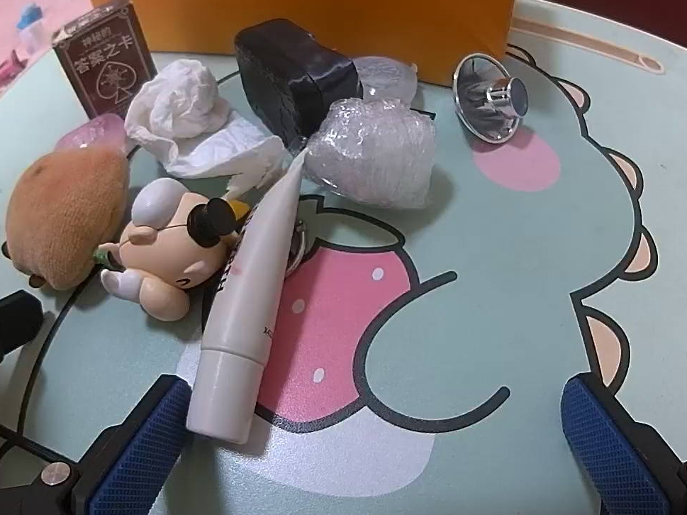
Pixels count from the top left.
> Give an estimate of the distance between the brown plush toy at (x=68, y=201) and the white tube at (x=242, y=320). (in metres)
Just about 0.074 m.
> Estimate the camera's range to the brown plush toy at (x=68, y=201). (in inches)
Its depth is about 4.5 in.
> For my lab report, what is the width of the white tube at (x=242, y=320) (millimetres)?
Probably around 16 mm.
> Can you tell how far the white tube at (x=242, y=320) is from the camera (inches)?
The depth is 4.1 in.
